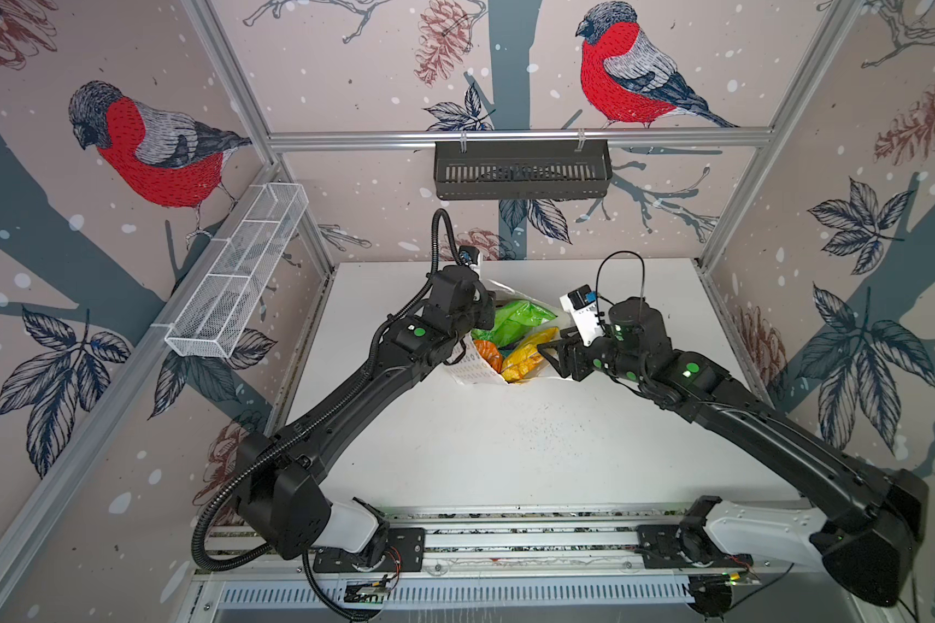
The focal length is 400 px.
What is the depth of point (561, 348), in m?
0.638
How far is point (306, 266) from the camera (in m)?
1.175
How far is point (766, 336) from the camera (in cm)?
99.1
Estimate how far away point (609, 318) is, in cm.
56.4
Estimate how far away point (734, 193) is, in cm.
107.1
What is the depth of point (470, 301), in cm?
59.6
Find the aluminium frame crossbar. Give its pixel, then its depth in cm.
(578, 140), 91.5 cm
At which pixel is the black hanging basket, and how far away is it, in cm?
(462, 172), 95.0 cm
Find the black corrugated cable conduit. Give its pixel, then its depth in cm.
(312, 428), 43.4 cm
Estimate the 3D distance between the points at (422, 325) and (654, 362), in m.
0.331
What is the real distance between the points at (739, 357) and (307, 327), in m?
1.193
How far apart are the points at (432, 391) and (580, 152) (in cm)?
67.2
